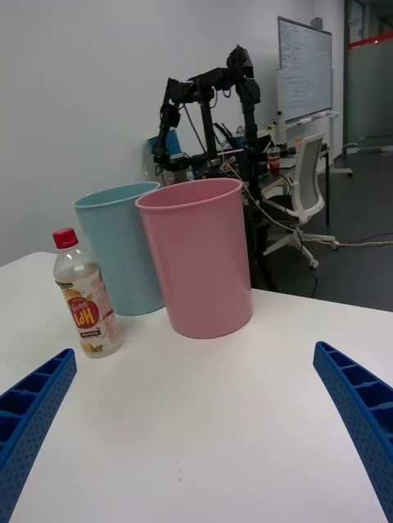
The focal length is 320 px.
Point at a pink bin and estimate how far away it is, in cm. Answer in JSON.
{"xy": [198, 248], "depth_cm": 44.6}
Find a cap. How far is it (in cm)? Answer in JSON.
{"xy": [63, 239], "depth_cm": 45.4}
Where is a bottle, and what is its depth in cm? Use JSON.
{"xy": [82, 283], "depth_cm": 46.5}
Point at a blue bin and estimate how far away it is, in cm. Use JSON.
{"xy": [114, 227], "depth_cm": 53.8}
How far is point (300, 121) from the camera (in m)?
3.473
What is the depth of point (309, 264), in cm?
241.2
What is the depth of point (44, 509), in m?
0.315
